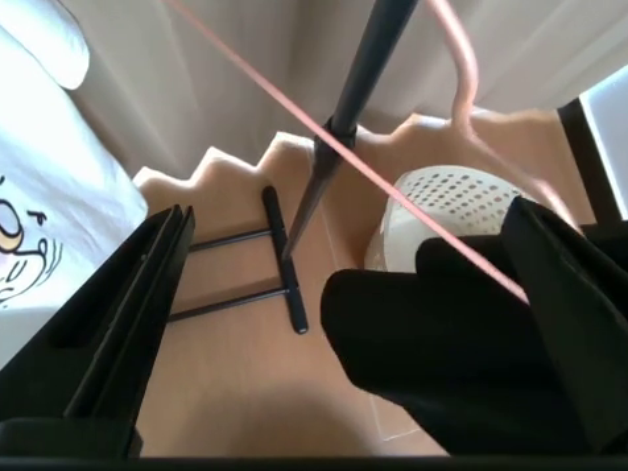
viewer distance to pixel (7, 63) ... 0.395 m
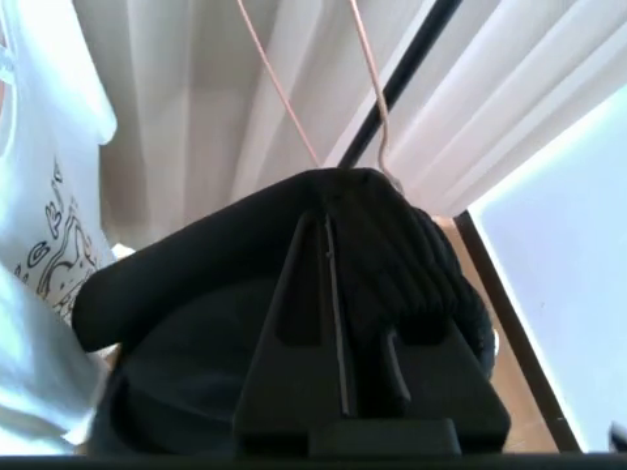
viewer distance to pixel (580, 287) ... 1.238 m
